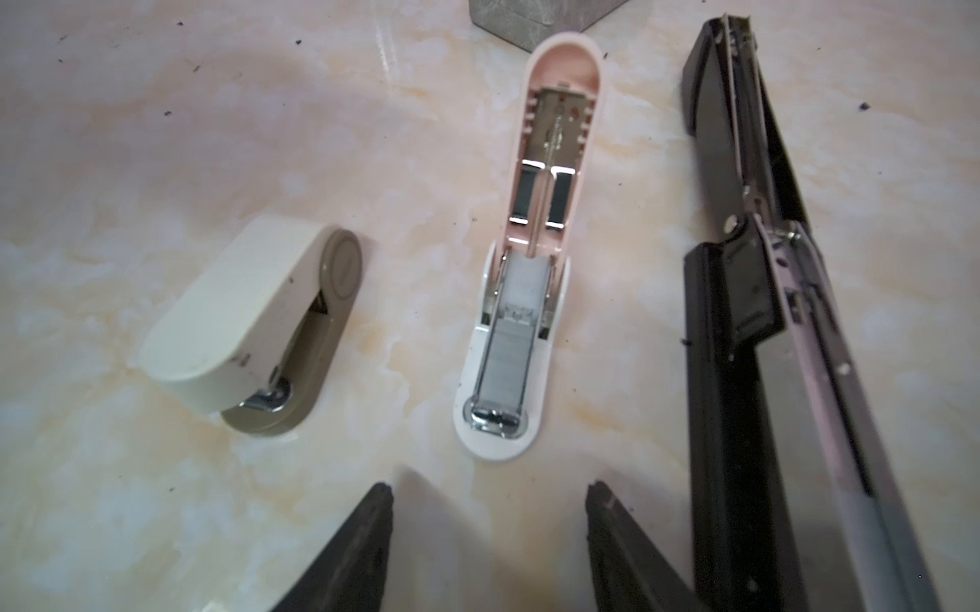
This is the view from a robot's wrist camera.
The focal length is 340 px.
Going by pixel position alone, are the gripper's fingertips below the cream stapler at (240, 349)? Yes
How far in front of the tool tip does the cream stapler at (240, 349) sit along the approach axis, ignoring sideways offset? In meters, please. 0.006 meters
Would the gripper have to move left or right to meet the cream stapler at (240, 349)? Left
